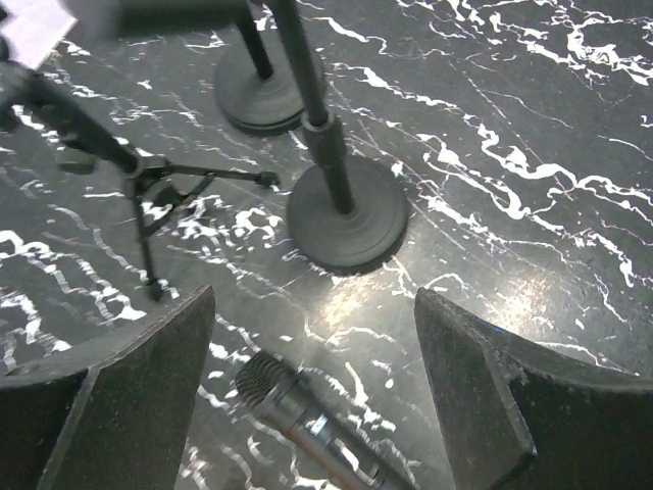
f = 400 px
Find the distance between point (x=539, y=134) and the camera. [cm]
36.8 cm
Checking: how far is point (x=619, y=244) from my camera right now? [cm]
33.7 cm
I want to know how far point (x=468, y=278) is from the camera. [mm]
345 mm
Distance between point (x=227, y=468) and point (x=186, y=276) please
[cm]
17.0 cm
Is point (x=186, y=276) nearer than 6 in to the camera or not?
no
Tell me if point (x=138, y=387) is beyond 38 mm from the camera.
yes
